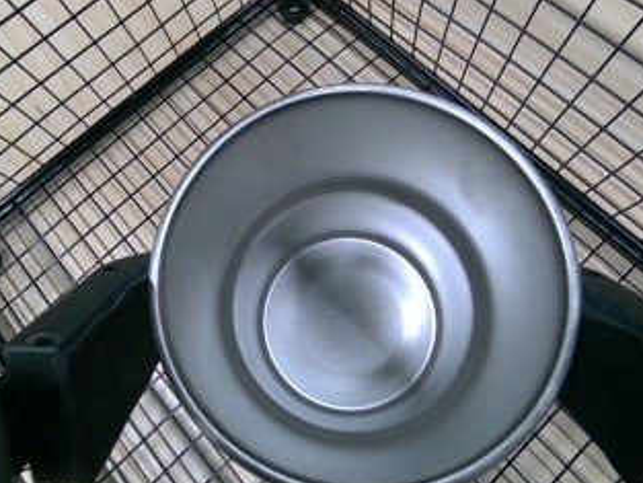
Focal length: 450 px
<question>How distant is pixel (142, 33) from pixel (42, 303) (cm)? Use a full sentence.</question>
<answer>The actual distance between pixel (42, 303) and pixel (142, 33) is close to 13.7 centimeters.</answer>
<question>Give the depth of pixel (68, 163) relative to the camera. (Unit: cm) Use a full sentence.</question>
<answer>From the viewpoint of this photo, pixel (68, 163) is 19.3 centimeters away.</answer>
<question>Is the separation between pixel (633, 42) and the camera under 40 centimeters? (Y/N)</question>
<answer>Y</answer>
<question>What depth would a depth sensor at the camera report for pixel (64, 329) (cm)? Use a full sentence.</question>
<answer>The camera is separated from pixel (64, 329) by 6.0 centimeters.</answer>
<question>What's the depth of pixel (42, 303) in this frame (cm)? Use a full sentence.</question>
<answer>The distance from the camera to pixel (42, 303) comes out to 17.9 centimeters.</answer>
